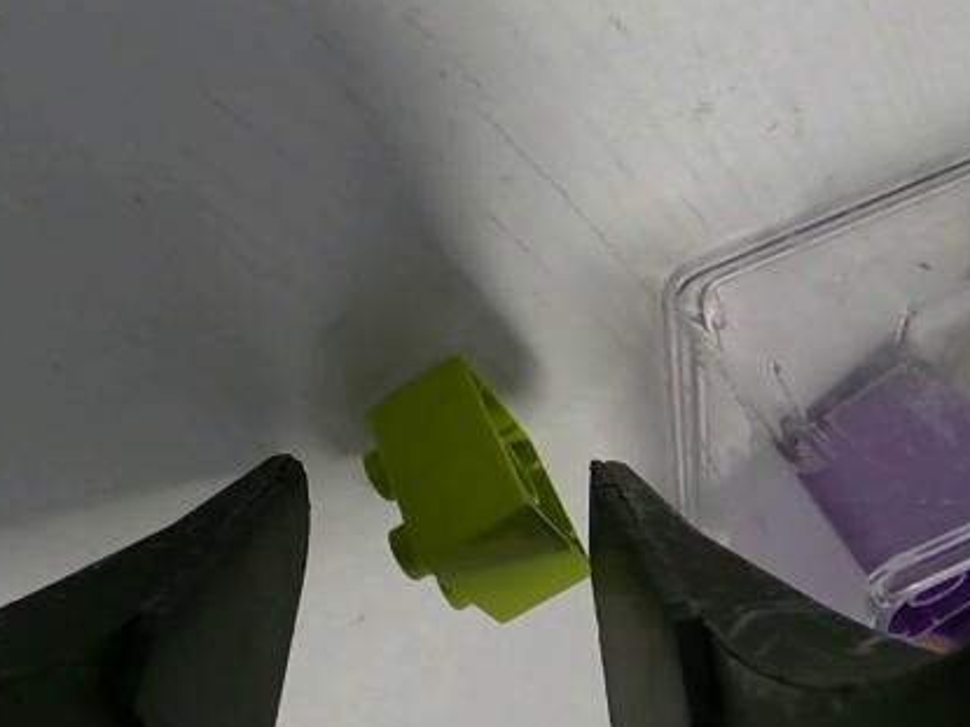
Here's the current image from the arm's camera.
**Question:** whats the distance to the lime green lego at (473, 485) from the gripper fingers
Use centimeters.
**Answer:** 1.2 cm from the fingertips.

